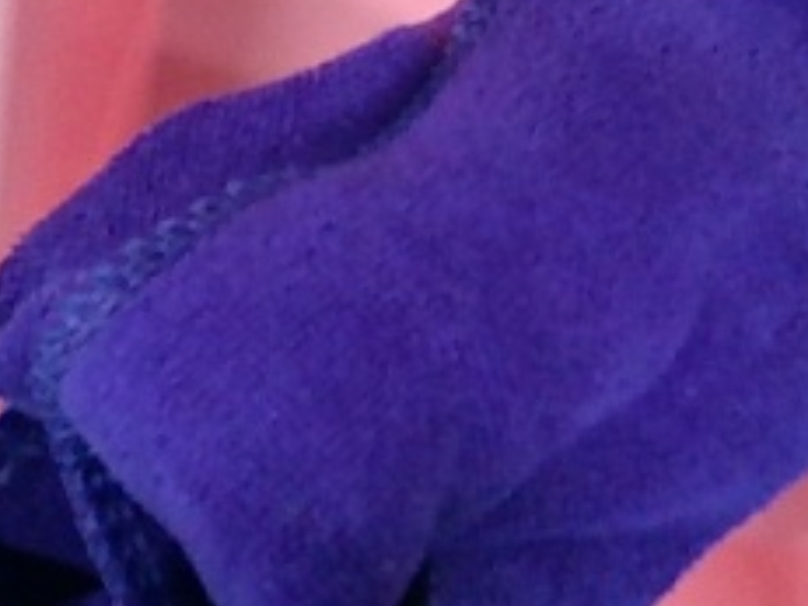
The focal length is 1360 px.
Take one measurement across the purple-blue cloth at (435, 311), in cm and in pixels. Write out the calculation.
Real size ≈ 8.4 cm
Opposite edges: (222, 98), (687, 563)
Size in the image = √((687 - 222)² + (563 - 98)²) = 658 px
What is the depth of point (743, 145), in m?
0.170
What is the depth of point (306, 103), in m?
0.173
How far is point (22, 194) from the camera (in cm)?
28.5
